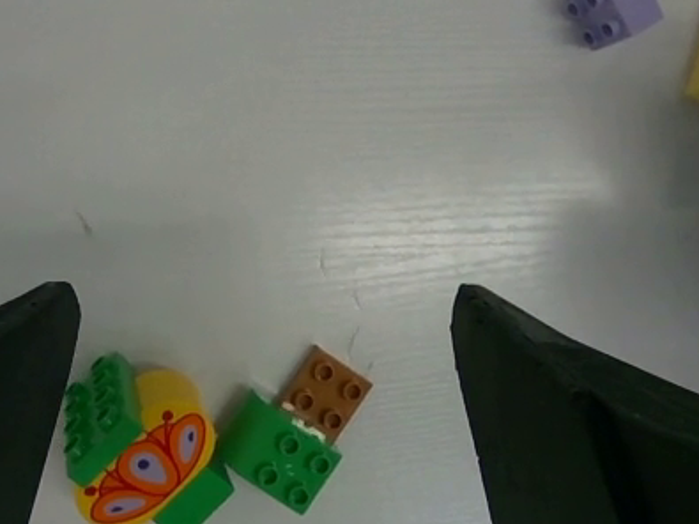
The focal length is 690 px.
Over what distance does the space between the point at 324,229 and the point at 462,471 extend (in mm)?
136

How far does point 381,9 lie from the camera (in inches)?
12.79

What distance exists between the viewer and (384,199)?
33.1 centimetres

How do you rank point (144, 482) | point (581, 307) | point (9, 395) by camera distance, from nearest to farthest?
point (9, 395) < point (144, 482) < point (581, 307)

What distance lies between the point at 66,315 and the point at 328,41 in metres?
0.22

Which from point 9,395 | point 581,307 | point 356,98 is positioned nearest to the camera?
point 9,395

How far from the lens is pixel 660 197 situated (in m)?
0.36

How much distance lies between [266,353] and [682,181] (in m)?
0.23

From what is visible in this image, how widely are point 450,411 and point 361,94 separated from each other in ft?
0.52

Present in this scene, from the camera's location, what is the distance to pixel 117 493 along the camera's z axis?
0.28m

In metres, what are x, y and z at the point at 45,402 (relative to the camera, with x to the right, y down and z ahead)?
(-0.058, 0.027, 0.129)

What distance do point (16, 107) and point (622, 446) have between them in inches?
11.60

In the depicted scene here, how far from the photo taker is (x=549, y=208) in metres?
0.35

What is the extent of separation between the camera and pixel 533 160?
34.4cm

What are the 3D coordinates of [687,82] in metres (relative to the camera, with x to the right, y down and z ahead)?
(0.170, -0.091, 0.358)

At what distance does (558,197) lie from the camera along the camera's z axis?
348mm

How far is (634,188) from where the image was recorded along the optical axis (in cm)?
35.6

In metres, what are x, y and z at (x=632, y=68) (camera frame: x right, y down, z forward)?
(0.141, -0.097, 0.352)

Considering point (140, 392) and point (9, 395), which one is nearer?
point (9, 395)

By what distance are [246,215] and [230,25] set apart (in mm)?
88

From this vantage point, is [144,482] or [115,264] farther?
[115,264]

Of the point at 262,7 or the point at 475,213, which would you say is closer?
the point at 262,7

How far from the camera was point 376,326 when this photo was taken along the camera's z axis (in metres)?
0.33
